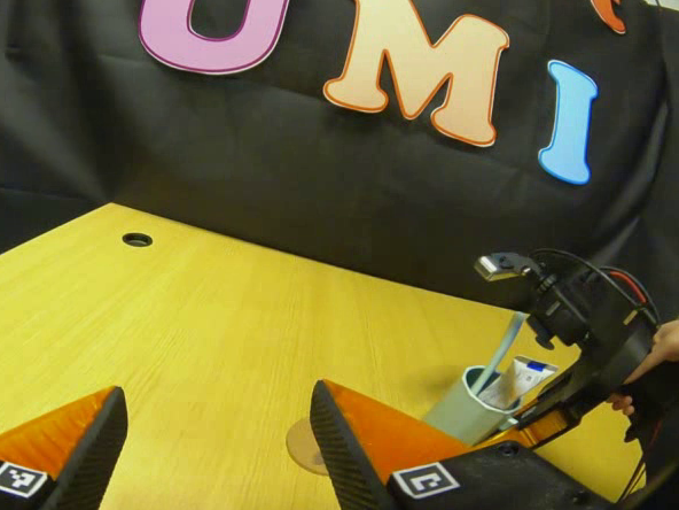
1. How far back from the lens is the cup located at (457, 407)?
about 12.2 inches
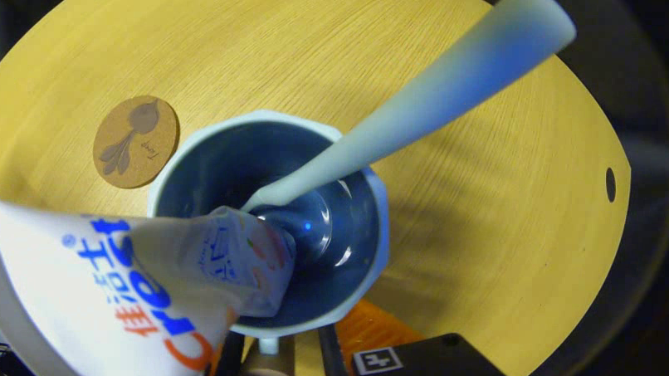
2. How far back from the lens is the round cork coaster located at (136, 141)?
about 6.4 inches
